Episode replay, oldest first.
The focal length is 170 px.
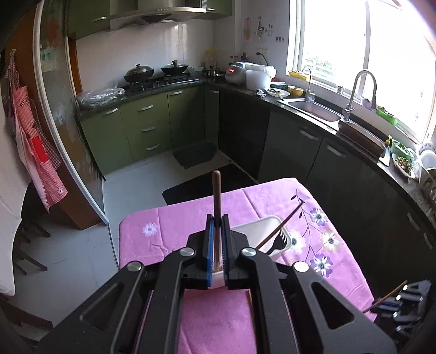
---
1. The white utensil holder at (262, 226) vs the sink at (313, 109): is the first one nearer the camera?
Yes
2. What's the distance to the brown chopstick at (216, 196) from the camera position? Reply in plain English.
It's about 11.3 centimetres away.
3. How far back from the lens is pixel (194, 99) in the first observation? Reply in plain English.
The camera is 157.6 centimetres from pixel (194, 99) in the first observation.
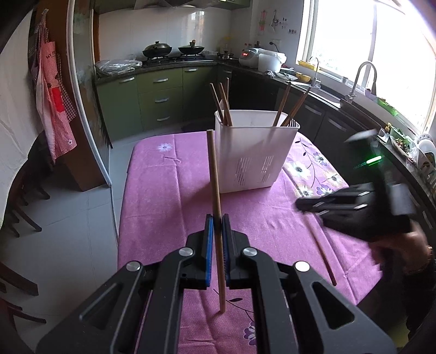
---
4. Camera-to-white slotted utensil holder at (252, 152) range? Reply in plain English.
27.5 centimetres from the camera.
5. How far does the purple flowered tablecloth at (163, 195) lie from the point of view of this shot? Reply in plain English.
About 33.3 centimetres from the camera.
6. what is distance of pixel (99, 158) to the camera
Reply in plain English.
Around 102.1 centimetres.
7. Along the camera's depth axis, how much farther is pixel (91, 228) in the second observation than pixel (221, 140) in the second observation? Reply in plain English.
It's 68.9 centimetres deeper.
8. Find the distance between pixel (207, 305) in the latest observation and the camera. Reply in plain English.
19.4 centimetres from the camera.
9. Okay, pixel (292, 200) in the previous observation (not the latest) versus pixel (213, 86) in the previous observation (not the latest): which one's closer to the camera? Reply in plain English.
Pixel (292, 200) in the previous observation (not the latest).
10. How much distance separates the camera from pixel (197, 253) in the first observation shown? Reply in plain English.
8.1 centimetres, roughly.
